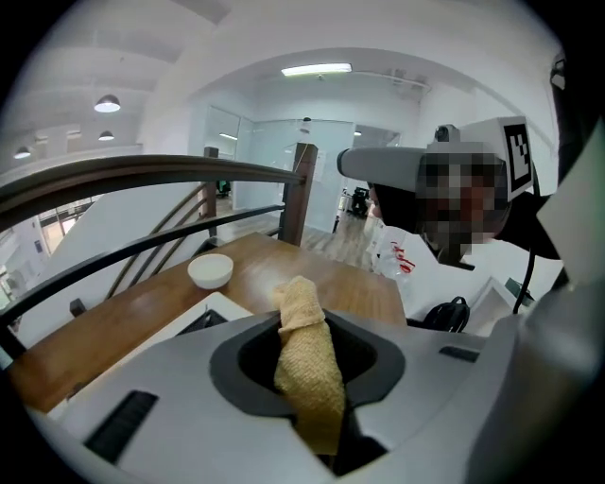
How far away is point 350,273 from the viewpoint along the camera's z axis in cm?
43.5

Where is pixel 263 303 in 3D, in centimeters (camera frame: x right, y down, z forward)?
(-8.2, 13.2, 28.0)

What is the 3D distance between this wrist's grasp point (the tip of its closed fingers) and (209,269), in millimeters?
289

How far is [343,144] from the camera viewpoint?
2.437 meters

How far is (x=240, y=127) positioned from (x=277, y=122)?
885mm

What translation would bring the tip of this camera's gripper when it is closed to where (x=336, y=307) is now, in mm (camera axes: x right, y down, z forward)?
(69, 97, 190)

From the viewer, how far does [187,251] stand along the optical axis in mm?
1641

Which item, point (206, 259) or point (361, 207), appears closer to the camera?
point (206, 259)

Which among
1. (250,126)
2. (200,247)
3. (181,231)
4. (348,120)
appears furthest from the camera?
(250,126)

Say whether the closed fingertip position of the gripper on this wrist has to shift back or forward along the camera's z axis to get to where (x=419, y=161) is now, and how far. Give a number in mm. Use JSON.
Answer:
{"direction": "back", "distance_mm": 40}

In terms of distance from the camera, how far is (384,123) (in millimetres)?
1988

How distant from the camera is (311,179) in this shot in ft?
3.787

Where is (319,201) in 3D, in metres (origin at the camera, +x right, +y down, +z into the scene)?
(0.383, -0.844, 2.981)

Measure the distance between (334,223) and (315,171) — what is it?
118.3 centimetres

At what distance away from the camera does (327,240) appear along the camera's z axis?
8.715 feet

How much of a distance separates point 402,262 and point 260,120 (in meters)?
4.060

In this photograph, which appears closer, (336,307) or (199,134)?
(336,307)

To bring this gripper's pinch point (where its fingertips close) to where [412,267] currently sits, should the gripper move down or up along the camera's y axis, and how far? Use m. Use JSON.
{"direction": "down", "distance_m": 0.186}

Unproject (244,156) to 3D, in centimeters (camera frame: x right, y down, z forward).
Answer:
(-146.5, -215.3, 316.4)

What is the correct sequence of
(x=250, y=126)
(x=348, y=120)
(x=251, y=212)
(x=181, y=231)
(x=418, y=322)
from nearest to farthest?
1. (x=181, y=231)
2. (x=251, y=212)
3. (x=418, y=322)
4. (x=348, y=120)
5. (x=250, y=126)

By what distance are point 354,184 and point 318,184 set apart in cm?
324.4

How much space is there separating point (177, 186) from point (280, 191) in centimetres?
214.7

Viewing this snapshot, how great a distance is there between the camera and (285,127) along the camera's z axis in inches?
107.02

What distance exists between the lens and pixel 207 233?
6.212 feet

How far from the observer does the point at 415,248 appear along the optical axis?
4.354 ft

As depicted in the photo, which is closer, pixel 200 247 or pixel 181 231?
pixel 181 231

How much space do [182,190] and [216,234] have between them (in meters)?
0.844
